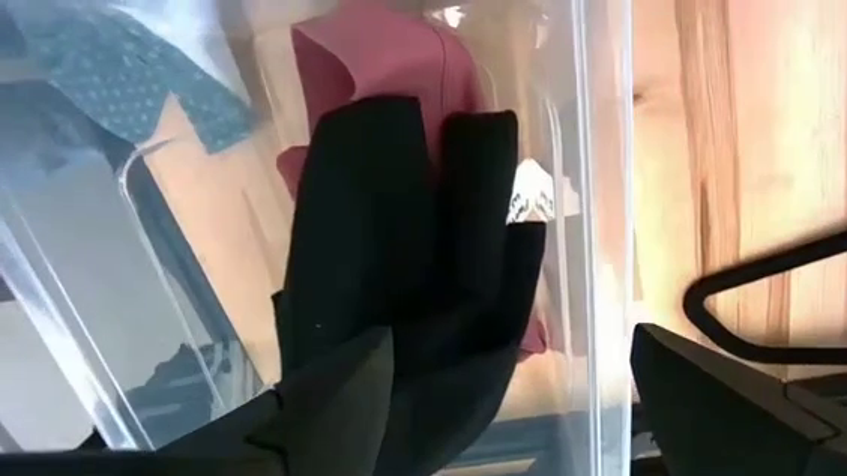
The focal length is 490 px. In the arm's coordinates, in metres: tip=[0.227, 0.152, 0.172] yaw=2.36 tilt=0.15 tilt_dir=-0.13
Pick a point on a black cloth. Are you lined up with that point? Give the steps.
Black cloth: at (406, 257)
Going straight down, the gripper lands at: (537, 162)
Gap right in the image ≈ -0.047 m
Gap up in the image ≈ -0.012 m
Image right, in the arm's axes = (cos(yaw), sin(yaw)) = (cos(2.36), sin(2.36)) = (-0.710, 0.704)
Image up, in the arm's axes = (-sin(yaw), cos(yaw)) = (-0.704, -0.710)
Move = gap right × image right + gap up × image up = -0.047 × (-0.710, 0.704) + (-0.012) × (-0.704, -0.710) = (0.042, -0.025) m
Target = tip + move = (0.227, 0.152) + (0.042, -0.025) = (0.269, 0.127) m
Length of the move = √(0.042² + (-0.025)²) = 0.049 m
Lined up (within 0.02 m)? 0.049 ≥ 0.02, so no
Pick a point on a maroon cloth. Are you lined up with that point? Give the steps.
Maroon cloth: at (382, 68)
Going straight down, the gripper lands at: (537, 162)
Gap right in the image ≈ -0.061 m
Gap up in the image ≈ 0.053 m
Image right, in the arm's axes = (cos(yaw), sin(yaw)) = (cos(2.36), sin(2.36)) = (-0.710, 0.704)
Image up, in the arm's axes = (-sin(yaw), cos(yaw)) = (-0.704, -0.710)
Move = gap right × image right + gap up × image up = -0.061 × (-0.710, 0.704) + 0.053 × (-0.704, -0.710) = (0.006, -0.081) m
Target = tip + move = (0.227, 0.152) + (0.006, -0.081) = (0.233, 0.071) m
Length of the move = √(0.006² + (-0.081)²) = 0.081 m
Lined up (within 0.02 m)? 0.081 ≥ 0.02, so no
